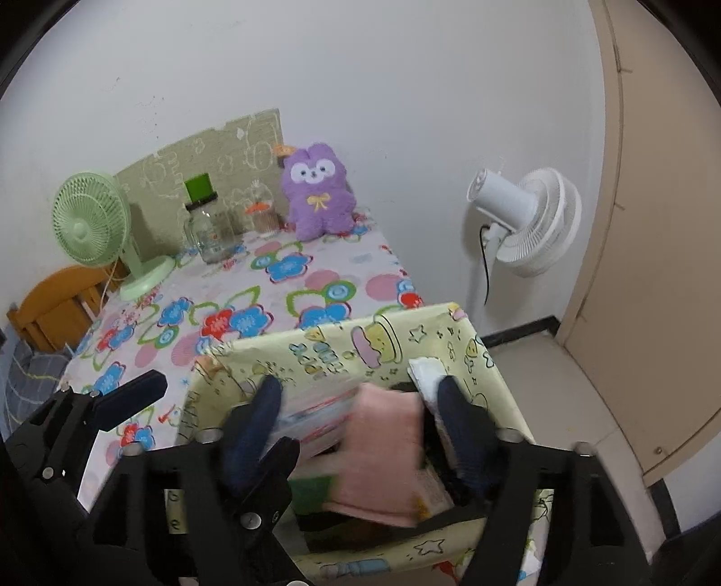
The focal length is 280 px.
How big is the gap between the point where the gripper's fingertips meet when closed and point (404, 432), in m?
0.044

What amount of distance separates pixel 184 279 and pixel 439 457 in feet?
1.874

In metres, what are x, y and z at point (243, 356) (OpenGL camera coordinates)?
(-0.084, -0.035, -0.191)

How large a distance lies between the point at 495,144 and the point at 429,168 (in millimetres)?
218

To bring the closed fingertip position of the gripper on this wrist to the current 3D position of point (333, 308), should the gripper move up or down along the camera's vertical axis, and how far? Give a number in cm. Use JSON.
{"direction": "up", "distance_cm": 3.7}

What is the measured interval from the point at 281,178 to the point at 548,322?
4.294 feet

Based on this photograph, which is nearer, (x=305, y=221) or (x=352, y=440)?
(x=352, y=440)

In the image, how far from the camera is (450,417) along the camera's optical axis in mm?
86

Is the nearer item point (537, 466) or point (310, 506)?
point (537, 466)

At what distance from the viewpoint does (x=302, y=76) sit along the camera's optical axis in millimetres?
443

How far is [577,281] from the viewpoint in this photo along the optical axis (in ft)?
3.035

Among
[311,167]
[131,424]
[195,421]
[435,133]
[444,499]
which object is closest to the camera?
[444,499]

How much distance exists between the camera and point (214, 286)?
459 millimetres

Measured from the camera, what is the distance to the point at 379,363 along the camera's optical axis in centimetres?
20.9

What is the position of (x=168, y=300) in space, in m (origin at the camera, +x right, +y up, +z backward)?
(-0.368, 0.017, -0.450)

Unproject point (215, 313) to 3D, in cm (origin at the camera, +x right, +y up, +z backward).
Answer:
(-22.4, -0.6, -39.5)

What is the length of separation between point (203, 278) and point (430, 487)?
0.528 meters

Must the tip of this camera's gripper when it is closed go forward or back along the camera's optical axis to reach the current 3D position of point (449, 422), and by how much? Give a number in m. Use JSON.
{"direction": "back", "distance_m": 0.043}

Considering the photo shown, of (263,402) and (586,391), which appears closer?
(263,402)

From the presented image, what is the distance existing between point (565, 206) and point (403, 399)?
55.7 cm

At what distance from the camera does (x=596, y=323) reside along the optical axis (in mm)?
845

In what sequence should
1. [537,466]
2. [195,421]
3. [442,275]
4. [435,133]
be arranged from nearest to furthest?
[537,466] → [195,421] → [435,133] → [442,275]

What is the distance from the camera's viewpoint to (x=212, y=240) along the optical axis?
49.9 centimetres

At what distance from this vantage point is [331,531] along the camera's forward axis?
132 mm

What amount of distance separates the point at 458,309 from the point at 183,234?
709mm

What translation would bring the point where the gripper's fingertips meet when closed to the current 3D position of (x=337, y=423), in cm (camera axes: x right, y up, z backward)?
(-1.3, -3.0, -2.4)

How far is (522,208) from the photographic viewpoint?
0.522 metres
